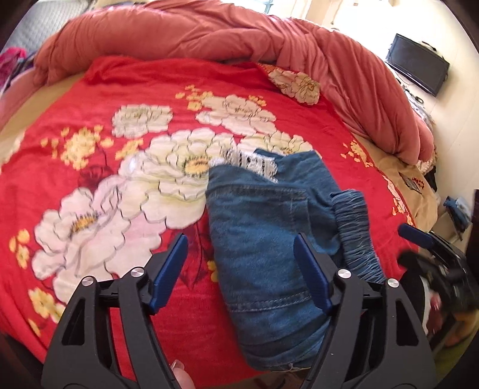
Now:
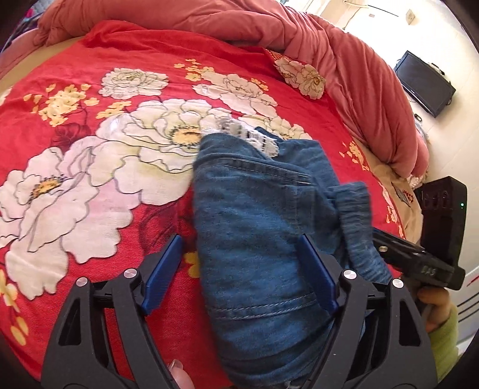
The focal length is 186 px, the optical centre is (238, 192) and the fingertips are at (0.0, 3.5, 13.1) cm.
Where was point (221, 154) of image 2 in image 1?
[226, 184]
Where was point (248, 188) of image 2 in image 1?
[250, 209]
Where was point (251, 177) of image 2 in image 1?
[252, 200]
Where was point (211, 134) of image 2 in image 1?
[216, 166]
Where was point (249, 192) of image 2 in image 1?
[251, 212]
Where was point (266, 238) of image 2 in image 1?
[267, 247]
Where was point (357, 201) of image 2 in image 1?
[352, 211]
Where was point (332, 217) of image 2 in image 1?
[330, 225]
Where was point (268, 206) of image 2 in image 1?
[269, 221]
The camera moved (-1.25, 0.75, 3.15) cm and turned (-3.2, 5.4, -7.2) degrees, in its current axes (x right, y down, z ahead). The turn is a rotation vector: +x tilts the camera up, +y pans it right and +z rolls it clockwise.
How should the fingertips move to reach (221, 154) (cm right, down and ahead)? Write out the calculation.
In image 1: (226, 184)
Lens distortion: small
With the camera's turn undone = (226, 184) rotated by (3.2, -5.4, 7.2) degrees = (210, 171)
Disparity in y = 171 - 154 = 17 px
Pixels from centre = 171 - 192 = -21 px
Depth = (focal length * move down - pixels from centre * move ahead) / disparity = (186 * 0.75 - (-21) * 3.15) / 17 = (139.5 - (-66.15)) / 17 = 205.65 / 17 = 12.1 cm
Right of the camera = (x - centre x) * depth / focal length = (221 - 238) * 12.1 / 186 = -1.1 cm
Down from the camera = (y - centre y) * depth / focal length = (154 - 192) * 12.1 / 186 = -2.5 cm
Offset = (right, down, depth) - fingertips = (-1.1, -2.5, 12.1) - (0.0, 3.5, 13.1) = (-1.1, -6.0, -1.0) cm
Between the fingers? no
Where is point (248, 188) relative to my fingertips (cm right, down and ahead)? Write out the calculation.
In image 1: (250, 209)
Lens distortion: small
With the camera's turn undone = (250, 209) rotated by (3.2, -5.4, 7.2) degrees = (231, 199)
Disparity in x = 231 - 248 = -17 px
Pixels from centre = 231 - 238 = -7 px
Depth = (focal length * move right - pixels from centre * move ahead) / disparity = (186 * (-1.25) - (-7) * 3.15) / (-17) = (-232.5 - (-22.05)) / (-17) = -210.45 / (-17) = 12.4 cm
Right of the camera = (x - centre x) * depth / focal length = (248 - 238) * 12.4 / 186 = 0.7 cm
Down from the camera = (y - centre y) * depth / focal length = (188 - 192) * 12.4 / 186 = -0.3 cm
Offset = (right, down, depth) - fingertips = (0.7, -0.3, 12.4) - (0.0, 3.5, 13.1) = (0.7, -3.8, -0.7) cm
Between the fingers? no
